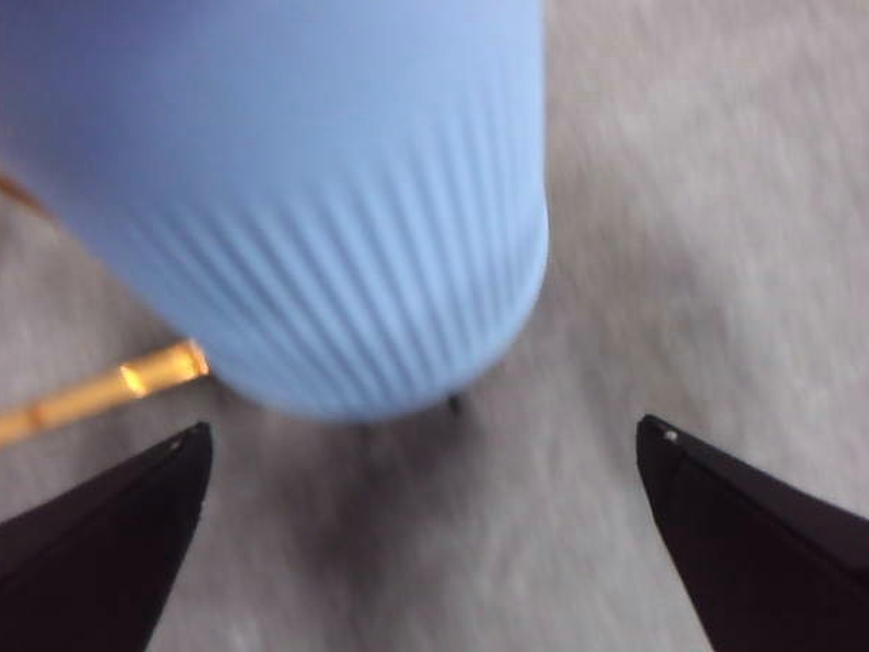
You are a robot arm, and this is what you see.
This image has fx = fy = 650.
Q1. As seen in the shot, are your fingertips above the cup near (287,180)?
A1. No.

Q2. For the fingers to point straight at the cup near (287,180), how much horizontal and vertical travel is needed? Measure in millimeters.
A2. 15 mm to the left and 60 mm up, roughly.

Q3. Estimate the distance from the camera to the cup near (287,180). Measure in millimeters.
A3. Depth: 70 mm.

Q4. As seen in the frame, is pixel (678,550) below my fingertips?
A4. Yes.

